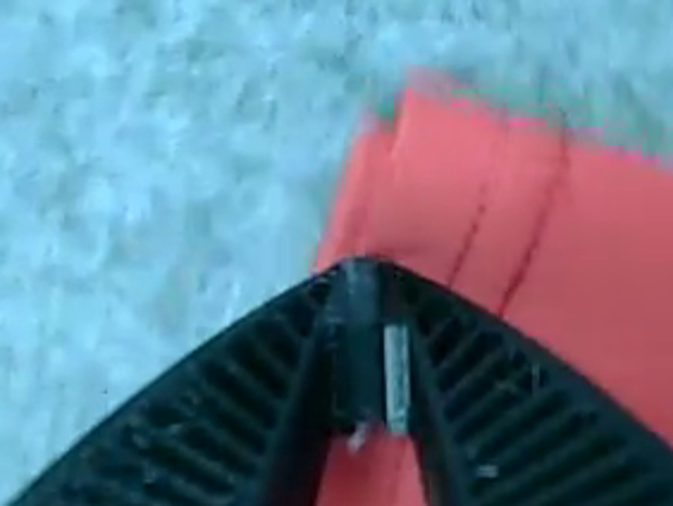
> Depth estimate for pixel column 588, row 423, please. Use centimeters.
9.9 cm
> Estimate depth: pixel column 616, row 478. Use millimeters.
92 mm
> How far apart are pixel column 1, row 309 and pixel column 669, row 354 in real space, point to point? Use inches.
3.1 in
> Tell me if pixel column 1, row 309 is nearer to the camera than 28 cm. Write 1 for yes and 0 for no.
1
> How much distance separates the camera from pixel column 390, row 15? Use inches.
4.7 in
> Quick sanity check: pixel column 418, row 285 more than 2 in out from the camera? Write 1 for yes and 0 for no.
1
